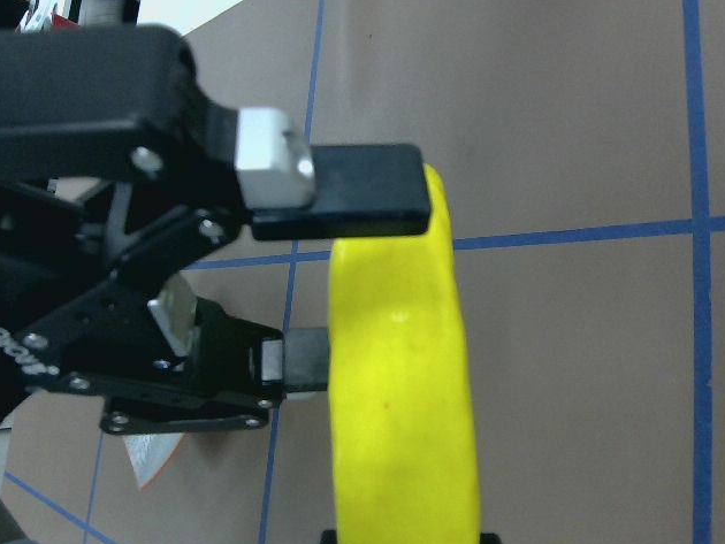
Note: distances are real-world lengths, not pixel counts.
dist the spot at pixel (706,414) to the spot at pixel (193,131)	35.0 cm
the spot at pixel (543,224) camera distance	41.9 cm
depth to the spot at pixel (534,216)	42.6 cm
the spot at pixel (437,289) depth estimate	14.5 cm
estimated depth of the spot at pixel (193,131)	11.2 cm
